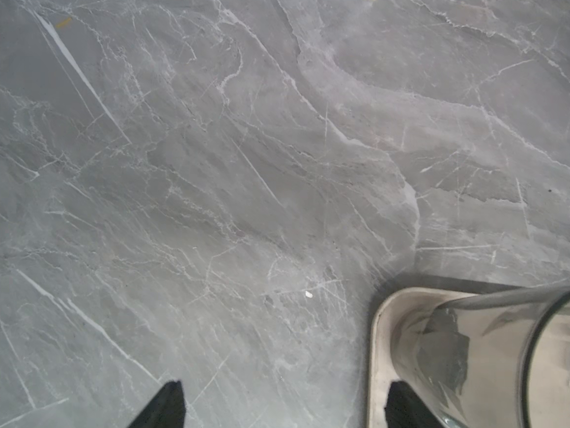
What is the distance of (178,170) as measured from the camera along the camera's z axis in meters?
0.261

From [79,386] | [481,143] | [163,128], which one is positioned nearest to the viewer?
[79,386]

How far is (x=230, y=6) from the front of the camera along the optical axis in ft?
0.969

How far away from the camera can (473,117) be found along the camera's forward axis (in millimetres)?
295

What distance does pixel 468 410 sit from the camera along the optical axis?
0.142m

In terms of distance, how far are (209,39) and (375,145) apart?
16.6 centimetres

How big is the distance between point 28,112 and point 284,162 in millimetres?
203

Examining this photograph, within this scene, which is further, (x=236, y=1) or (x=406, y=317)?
(x=236, y=1)

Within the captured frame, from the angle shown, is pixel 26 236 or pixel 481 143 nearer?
pixel 26 236

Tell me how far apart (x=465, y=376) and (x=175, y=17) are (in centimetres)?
32.0

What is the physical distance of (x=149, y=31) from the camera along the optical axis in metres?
0.283

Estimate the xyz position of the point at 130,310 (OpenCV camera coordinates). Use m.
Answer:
(-0.110, 0.064, 0.238)

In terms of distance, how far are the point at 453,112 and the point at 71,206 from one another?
12.71 inches

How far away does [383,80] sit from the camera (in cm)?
29.4

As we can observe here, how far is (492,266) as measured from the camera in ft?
0.880

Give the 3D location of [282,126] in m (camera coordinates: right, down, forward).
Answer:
(-0.002, -0.068, 0.277)

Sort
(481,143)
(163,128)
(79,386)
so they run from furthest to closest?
(481,143)
(163,128)
(79,386)

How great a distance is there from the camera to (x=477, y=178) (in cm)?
28.3

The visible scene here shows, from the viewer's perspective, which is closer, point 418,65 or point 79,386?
point 79,386

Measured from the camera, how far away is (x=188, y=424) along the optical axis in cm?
22.7

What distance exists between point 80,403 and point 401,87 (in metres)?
0.337

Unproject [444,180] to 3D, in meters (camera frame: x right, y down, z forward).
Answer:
(0.136, -0.027, 0.280)

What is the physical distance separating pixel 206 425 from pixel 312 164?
19.5 centimetres
